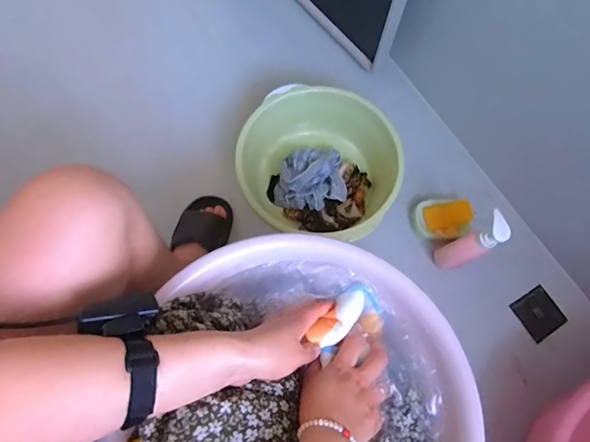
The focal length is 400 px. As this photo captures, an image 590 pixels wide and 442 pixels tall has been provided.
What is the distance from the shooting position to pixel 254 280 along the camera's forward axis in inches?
20.05

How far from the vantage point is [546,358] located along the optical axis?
825 mm

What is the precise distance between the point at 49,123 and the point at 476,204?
1.320 m

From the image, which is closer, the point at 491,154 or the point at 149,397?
the point at 149,397

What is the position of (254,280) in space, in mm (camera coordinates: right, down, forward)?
(-52, 76, 509)

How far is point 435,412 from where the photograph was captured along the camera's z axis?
45.7 centimetres

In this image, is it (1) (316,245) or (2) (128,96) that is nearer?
(1) (316,245)

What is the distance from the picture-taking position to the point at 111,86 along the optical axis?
4.370ft

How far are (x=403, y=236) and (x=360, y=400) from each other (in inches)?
27.52

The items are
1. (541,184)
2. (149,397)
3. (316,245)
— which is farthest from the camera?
(541,184)

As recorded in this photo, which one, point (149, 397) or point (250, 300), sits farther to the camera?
point (250, 300)

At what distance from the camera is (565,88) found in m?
0.895

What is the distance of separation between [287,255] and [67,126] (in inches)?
45.79

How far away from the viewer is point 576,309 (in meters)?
0.839

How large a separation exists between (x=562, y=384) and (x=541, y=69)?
681 millimetres

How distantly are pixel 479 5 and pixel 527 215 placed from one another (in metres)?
0.495

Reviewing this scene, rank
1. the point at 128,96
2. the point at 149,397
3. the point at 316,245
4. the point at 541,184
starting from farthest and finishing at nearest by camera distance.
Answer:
1. the point at 128,96
2. the point at 541,184
3. the point at 316,245
4. the point at 149,397

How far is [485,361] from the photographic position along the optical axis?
88.2cm

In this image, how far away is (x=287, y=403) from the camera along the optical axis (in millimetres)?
439

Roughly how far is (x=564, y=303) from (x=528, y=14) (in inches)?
24.82

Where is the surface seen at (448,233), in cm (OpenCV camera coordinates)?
(34.5, 2.9, 89.5)

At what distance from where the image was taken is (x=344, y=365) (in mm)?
465

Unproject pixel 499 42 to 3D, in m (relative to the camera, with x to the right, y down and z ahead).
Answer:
(0.472, -0.411, 0.917)
